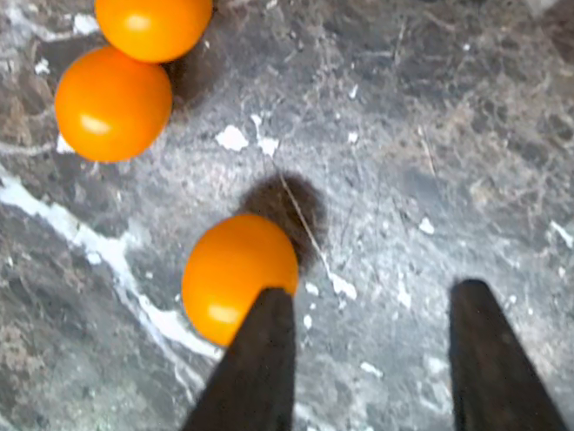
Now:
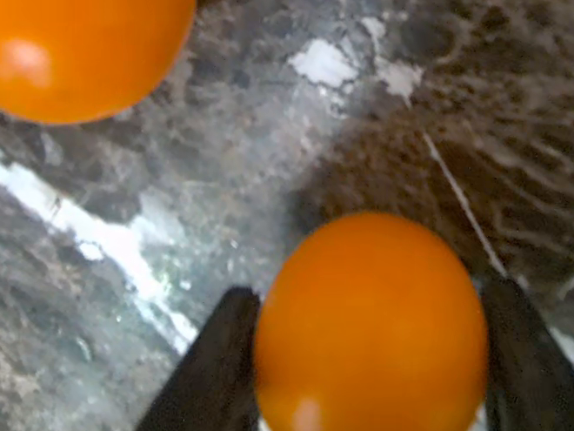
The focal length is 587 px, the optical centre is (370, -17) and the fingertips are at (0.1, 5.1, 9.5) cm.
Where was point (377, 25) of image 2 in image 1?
[258, 118]
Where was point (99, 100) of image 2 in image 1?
[126, 149]
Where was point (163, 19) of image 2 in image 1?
[157, 113]
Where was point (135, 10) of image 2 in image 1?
[146, 108]
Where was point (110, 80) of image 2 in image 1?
[132, 139]
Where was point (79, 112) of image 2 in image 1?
[115, 155]
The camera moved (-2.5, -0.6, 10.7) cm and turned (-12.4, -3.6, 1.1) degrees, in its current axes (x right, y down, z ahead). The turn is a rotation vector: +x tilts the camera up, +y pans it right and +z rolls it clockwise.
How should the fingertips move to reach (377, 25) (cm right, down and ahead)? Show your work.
Match in image 1: (258, 118)
Lens distortion: small
Without the rotation = (258, 118) rotated by (12.4, 3.6, -1.1) degrees = (300, -10)
Parallax in x = 300 - 377 = -77 px
Pixels from centre = 300 - 370 = -70 px
Depth = (focal length * move right - pixels from centre * move ahead) / parallax = (587 * (-2.5) - (-70) * 10.7) / (-77) = (-1467.5 - (-749)) / (-77) = -718.5 / (-77) = 9.3 cm
Right of the camera = (x - centre x) * depth / focal length = (377 - 370) * 9.3 / 587 = 0.1 cm
Down from the camera = (y - centre y) * depth / focal length = (25 - (-17)) * 9.3 / 587 = 0.7 cm
From the fingertips = (right, down, depth) - fingertips = (0.1, 0.7, 9.3) - (0.1, 5.1, 9.5) = (0.0, -4.4, -0.2) cm
Would the fingertips close on that exact spot? no
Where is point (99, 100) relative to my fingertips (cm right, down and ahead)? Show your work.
Match in image 1: (126, 149)
Lens distortion: small, but non-square pixels can throw off triangulation
Estimated depth: about 7.7 cm
Right of the camera = (x - centre x) * depth / focal length = (99 - 370) * 7.7 / 587 = -3.6 cm
Down from the camera = (y - centre y) * depth / focal length = (100 - (-17)) * 7.7 / 587 = 1.5 cm
From the fingertips = (right, down, depth) - fingertips = (-3.6, 1.5, 7.7) - (0.1, 5.1, 9.5) = (-3.7, -3.6, -1.8) cm
Would the fingertips close on that exact spot? no
